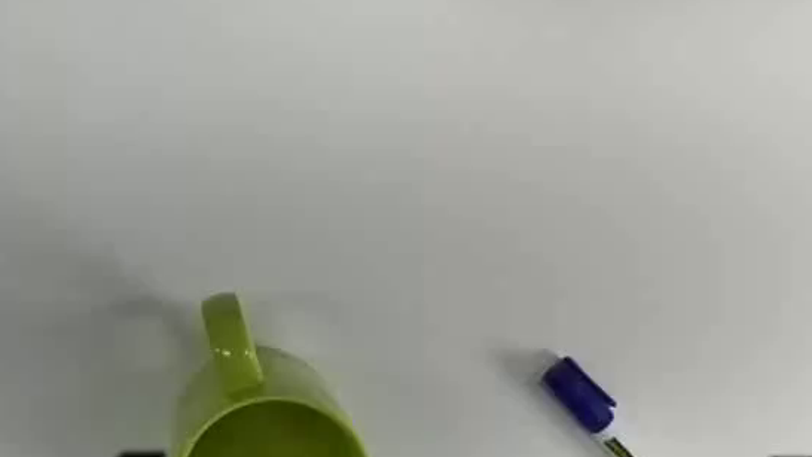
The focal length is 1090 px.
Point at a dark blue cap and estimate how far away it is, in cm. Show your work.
Position in the image: (577, 392)
Endpoints: (551, 366), (608, 423)
Span in the image = sqrt((608 - 551)^2 + (423 - 366)^2) = 81 px
Real span ≈ 4.0 cm
Distance from the camera = focal length * real span / span in the image = 1090 * 4.0 / 81 = 53.8 cm
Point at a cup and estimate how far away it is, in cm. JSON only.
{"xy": [266, 447], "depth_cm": 53.7}
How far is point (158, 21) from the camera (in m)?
0.496
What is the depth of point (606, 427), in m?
0.558
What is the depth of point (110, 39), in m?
0.496
